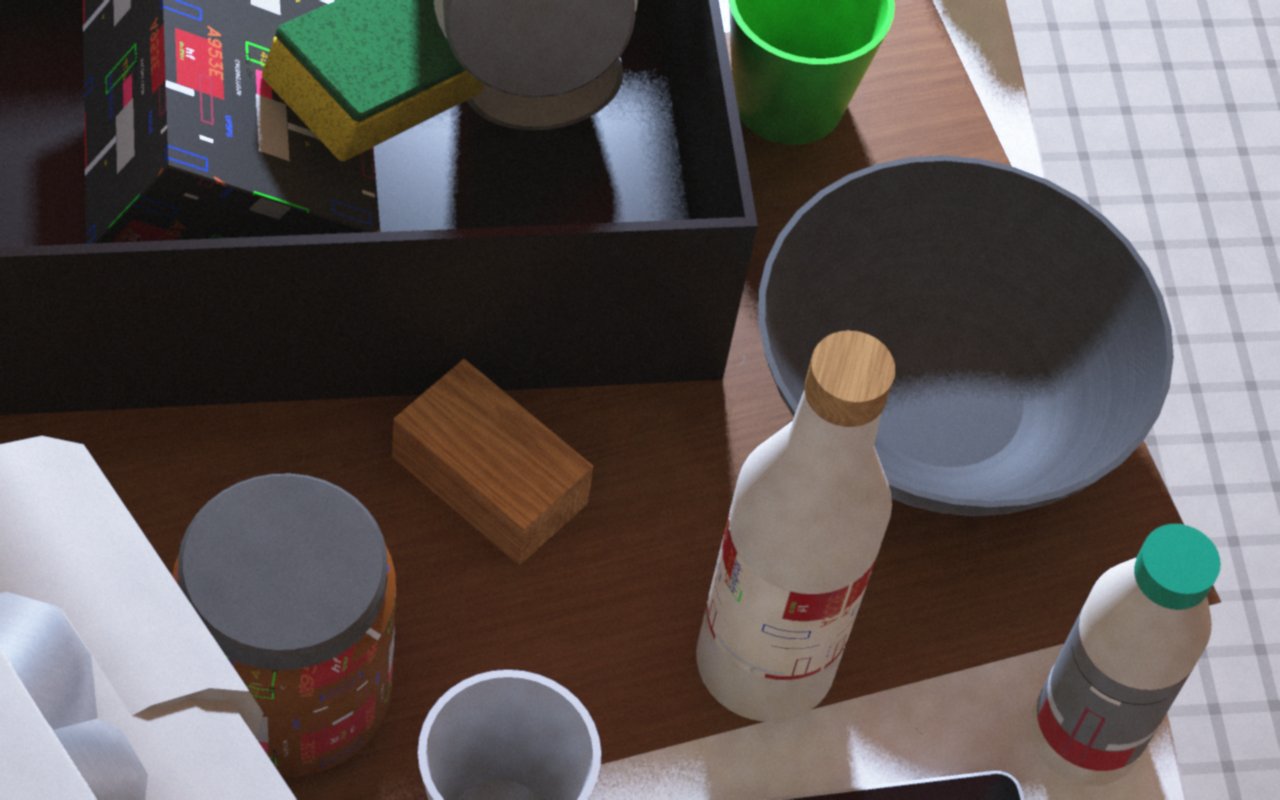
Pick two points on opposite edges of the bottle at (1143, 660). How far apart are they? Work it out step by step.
Actual span ≈ 4.8 cm
Edges: (1075, 622), (1183, 683)
Span in pixels = √((1183 - 1075)² + (683 - 622)²) = 124 px
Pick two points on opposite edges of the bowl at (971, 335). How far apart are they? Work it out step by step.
Actual span ≈ 18.1 cm
Edges: (809, 201), (1123, 461)
Span in pixels = √((1123 - 809)² + (461 - 201)²) = 408 px
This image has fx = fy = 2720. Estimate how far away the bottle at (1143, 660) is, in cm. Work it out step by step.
Distance from the camera = focal length · actual span / span in pixels = 2720 · 4.8 / 124 = 105.3 cm
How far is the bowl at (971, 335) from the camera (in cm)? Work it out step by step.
Distance from the camera = focal length · actual span / span in pixels = 2720 · 18.1 / 408 = 120.7 cm
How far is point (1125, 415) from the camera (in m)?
1.20
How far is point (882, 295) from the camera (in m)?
1.25
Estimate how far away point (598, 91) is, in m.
1.28
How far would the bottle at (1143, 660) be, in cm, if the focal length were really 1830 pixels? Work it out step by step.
Distance from the camera = focal length · actual span / span in pixels = 1830 · 4.8 / 124 = 70.8 cm
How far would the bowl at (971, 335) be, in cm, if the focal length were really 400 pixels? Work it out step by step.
Distance from the camera = focal length · actual span / span in pixels = 400 · 18.1 / 408 = 17.7 cm
